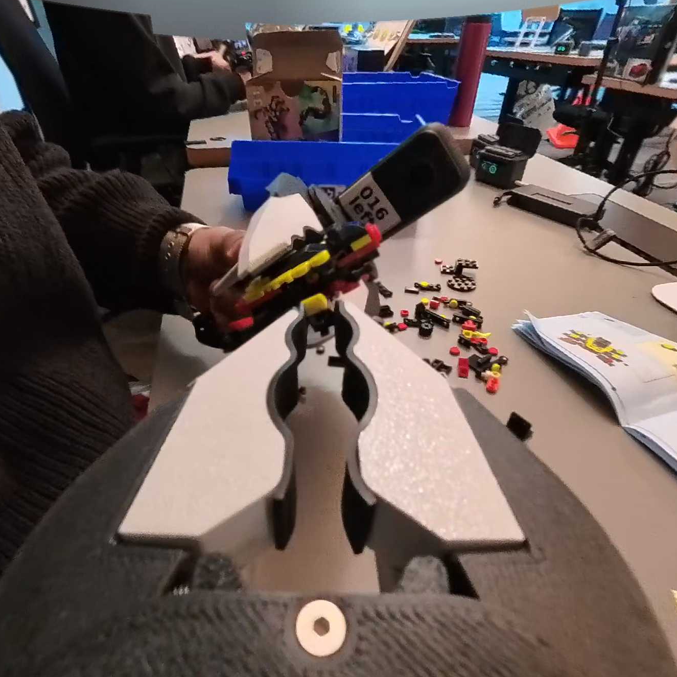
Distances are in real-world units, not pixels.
What's the straight distance from the point at [449, 332] over to the point at [377, 449]?
33.7 centimeters.
Depth of the point at [509, 188] minus depth of the point at [526, 440]?
44.1 centimeters.
How far apart, point to point, are the point at [509, 188] and the point at [587, 139]?
213.9 centimeters.
What's the length of the vector from the point at [527, 54] to the point at [526, 440]?
276.0 centimeters.
From where this photo was taken, how far away is the point at [471, 106]?
99.3 centimeters.
Depth-wise, how much farther is the point at [587, 139] than the point at [377, 449]?
229.5 centimeters.
From the camera's point of view, is the point at [527, 54] or the point at [449, 332] farther away?
The point at [527, 54].
